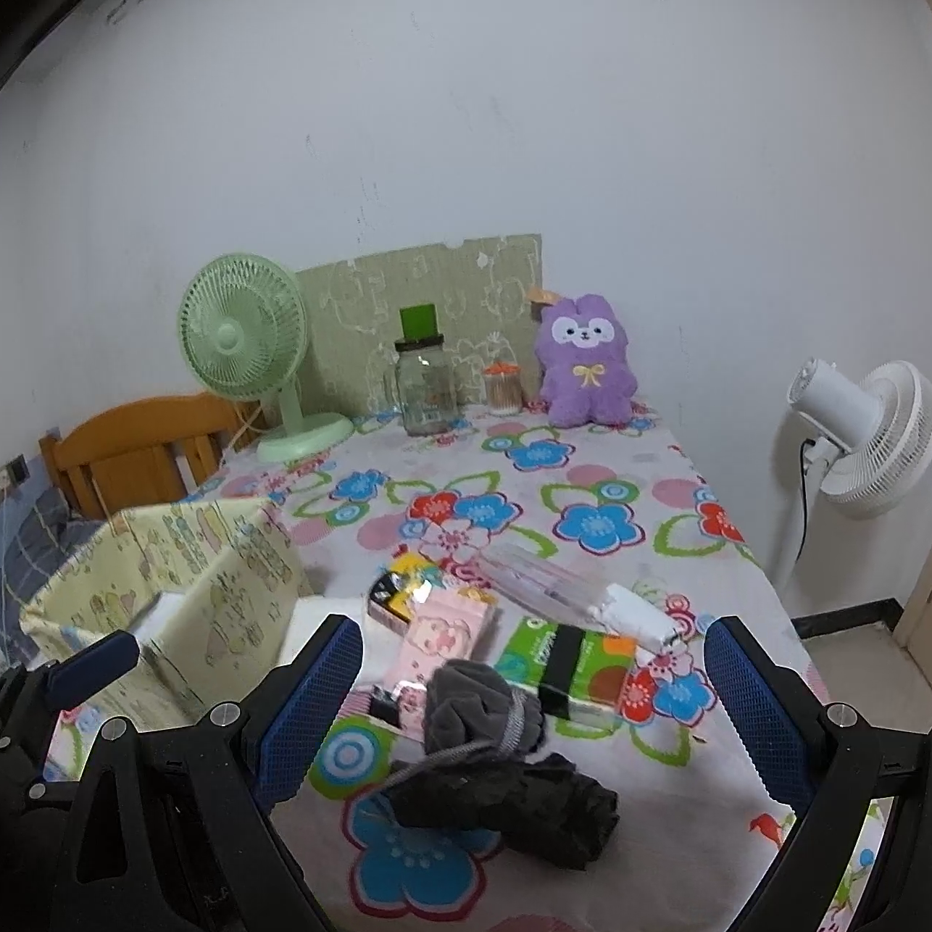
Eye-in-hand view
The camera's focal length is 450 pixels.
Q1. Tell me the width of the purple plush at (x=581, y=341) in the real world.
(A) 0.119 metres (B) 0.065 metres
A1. A

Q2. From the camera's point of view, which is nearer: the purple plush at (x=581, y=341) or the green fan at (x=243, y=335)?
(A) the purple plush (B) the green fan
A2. B

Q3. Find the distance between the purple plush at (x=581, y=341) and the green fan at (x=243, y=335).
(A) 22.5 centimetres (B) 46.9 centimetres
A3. B

